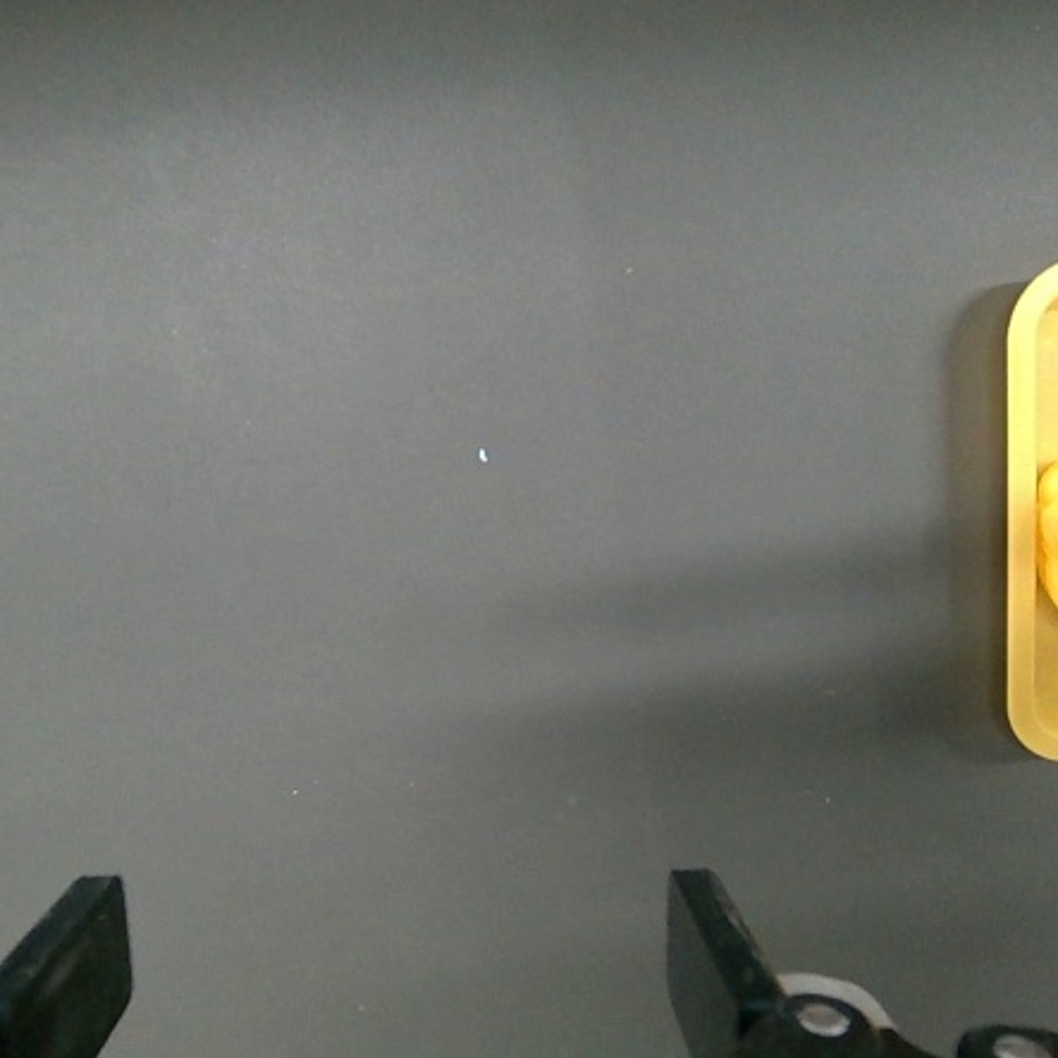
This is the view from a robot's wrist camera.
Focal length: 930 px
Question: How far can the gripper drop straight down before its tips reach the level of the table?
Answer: ~13.9 in

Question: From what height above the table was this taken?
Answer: ~19.8 in

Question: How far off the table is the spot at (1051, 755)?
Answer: ~0.9 in

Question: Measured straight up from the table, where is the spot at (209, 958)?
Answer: ~0.0 in

